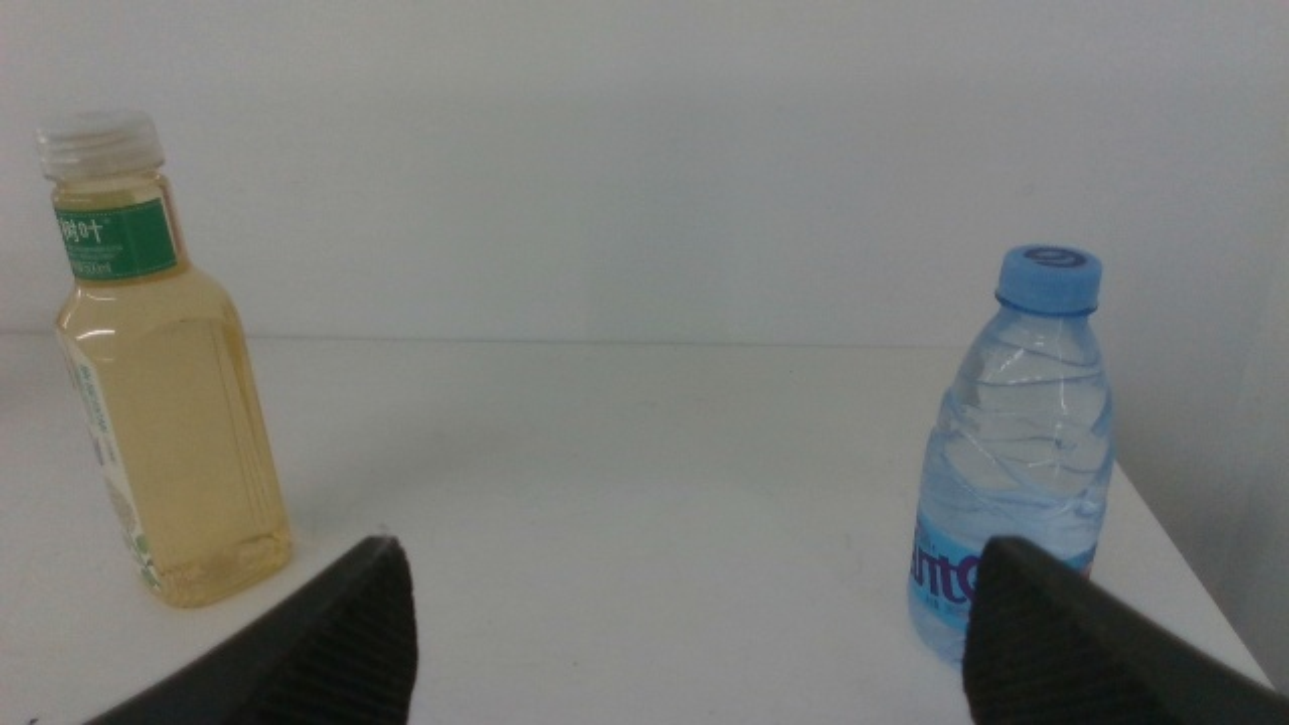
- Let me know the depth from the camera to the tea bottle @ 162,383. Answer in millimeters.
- 354mm.
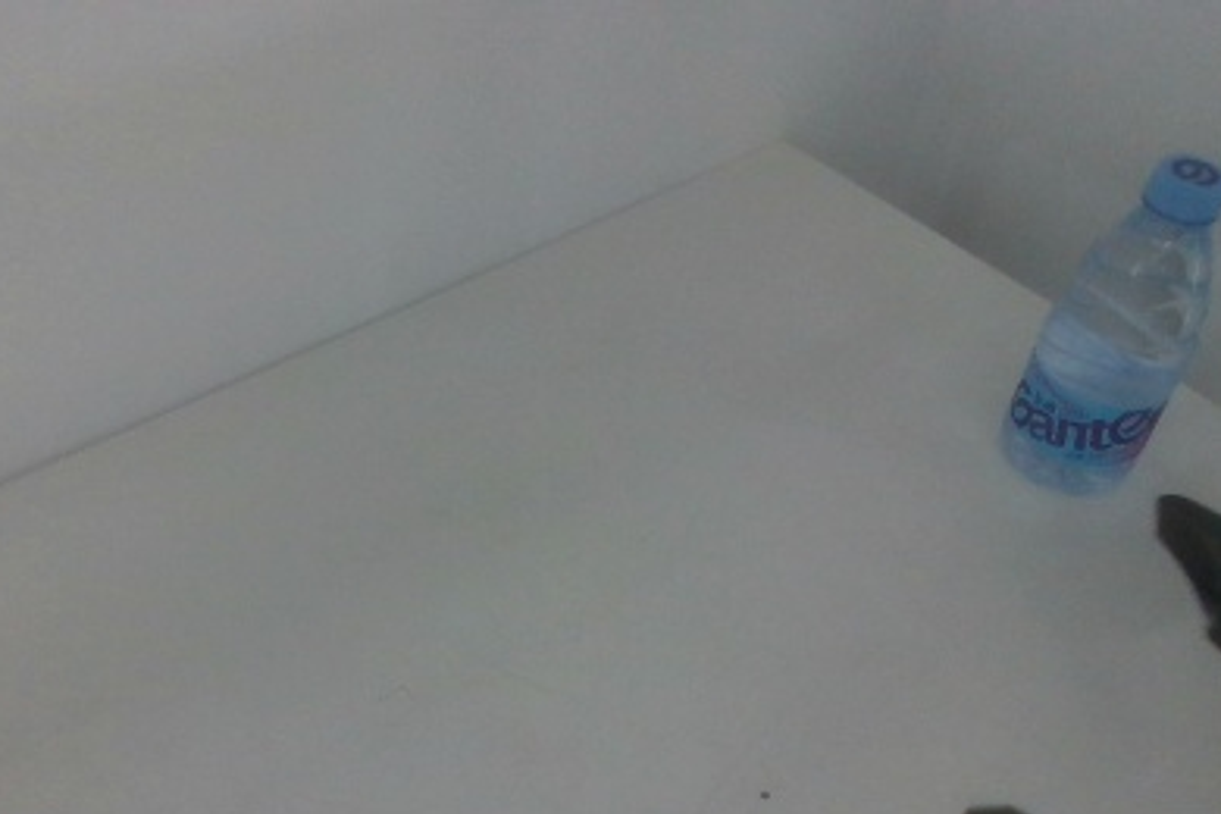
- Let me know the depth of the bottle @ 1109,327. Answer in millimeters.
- 618mm.
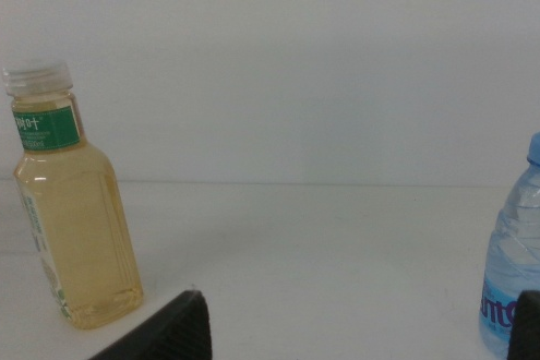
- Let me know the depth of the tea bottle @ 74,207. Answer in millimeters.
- 354mm.
